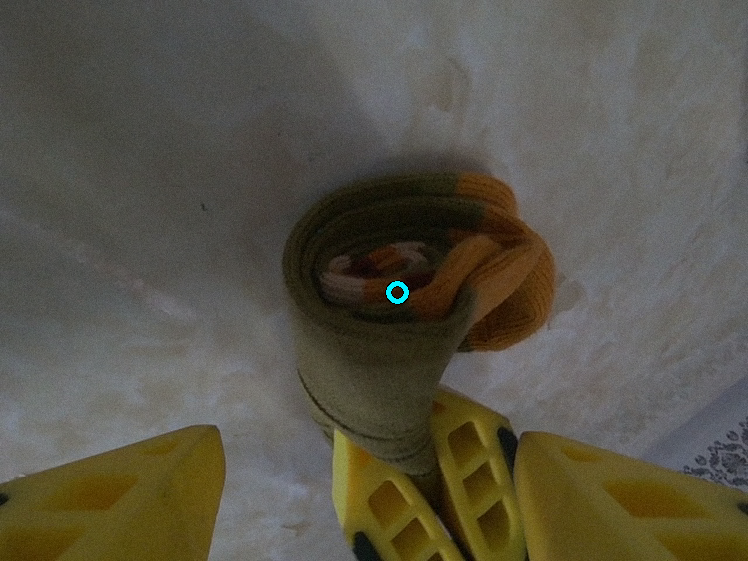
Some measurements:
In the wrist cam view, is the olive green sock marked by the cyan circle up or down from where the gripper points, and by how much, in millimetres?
20 millimeters up
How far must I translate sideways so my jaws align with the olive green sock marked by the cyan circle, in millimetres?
7 millimeters right
